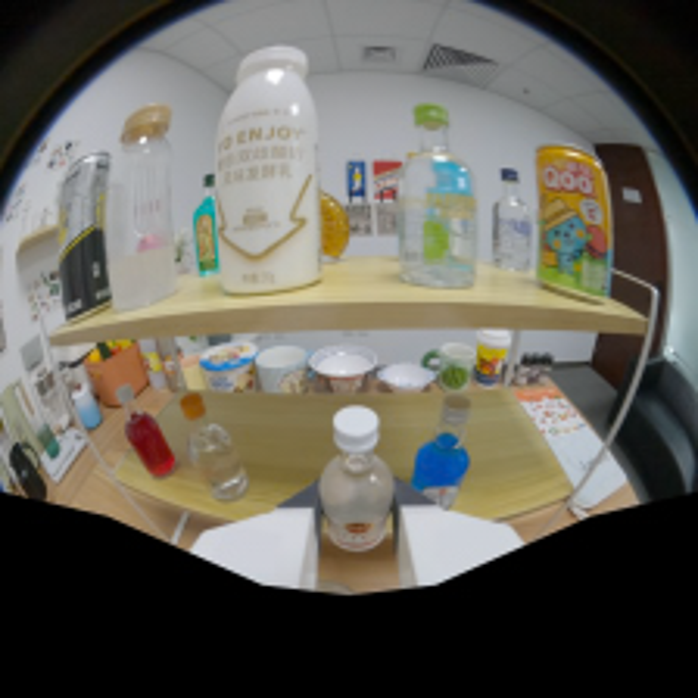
Of the blue bottle at [440, 462] and the point at [282, 138], which has the smaller depth? Tell me briefly.

The point at [282, 138], I think.

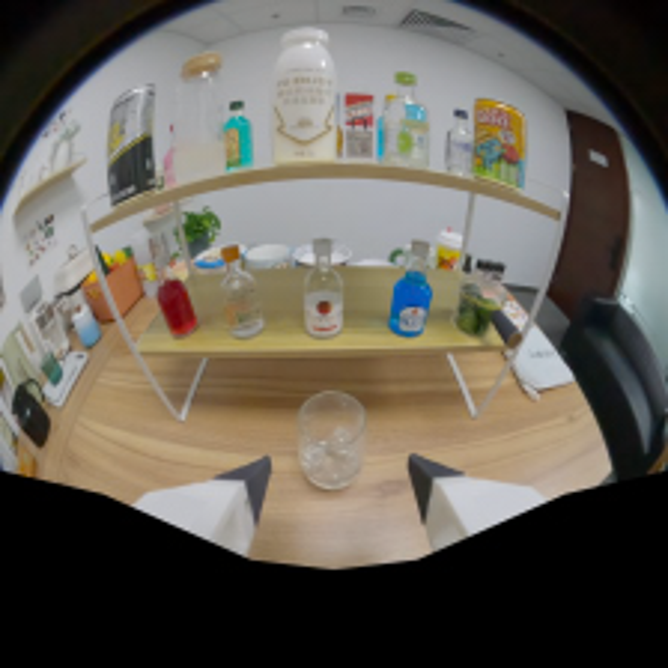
Of the wooden bench at [180, 433] and the blue-liquid bottle at [410, 299], which has the smaller depth? Tell me briefly.

The blue-liquid bottle, I think.

